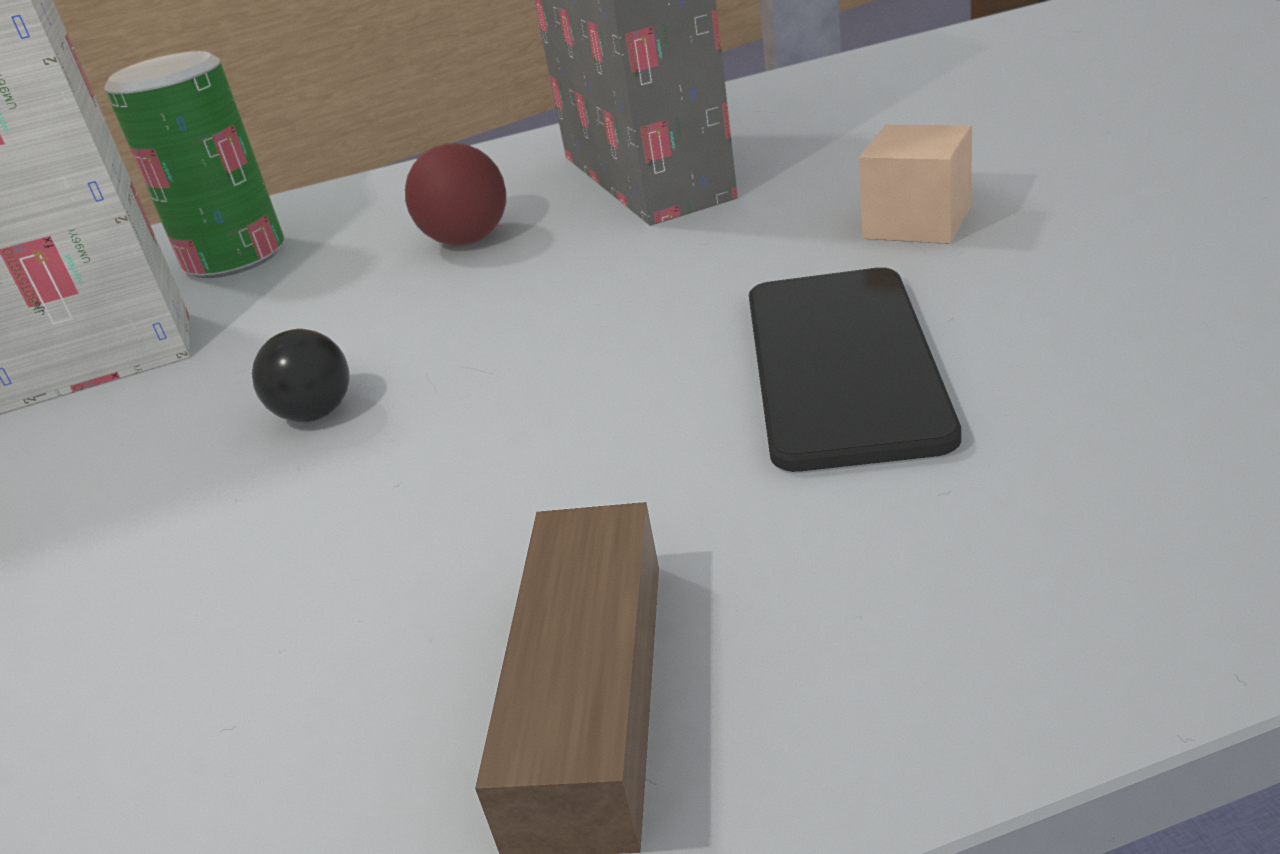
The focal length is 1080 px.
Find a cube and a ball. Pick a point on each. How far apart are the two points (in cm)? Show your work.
Cube: at (916, 183), depth ≈ 53.9 cm
Ball: at (455, 194), depth ≈ 60.8 cm
Offset in the image plane ≈ 24.3 cm
Depth offset = 60.8 - 53.9 = 6.9 cm
Total distance = sqrt(offset in the image plane^2 + depth offset^2) = sqrt(24.3^2 + 6.9^2) = 25.3 cm
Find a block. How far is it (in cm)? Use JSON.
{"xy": [575, 688], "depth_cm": 29.6}
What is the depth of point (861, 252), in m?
0.557
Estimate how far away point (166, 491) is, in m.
0.469
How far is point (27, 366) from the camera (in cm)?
54.9
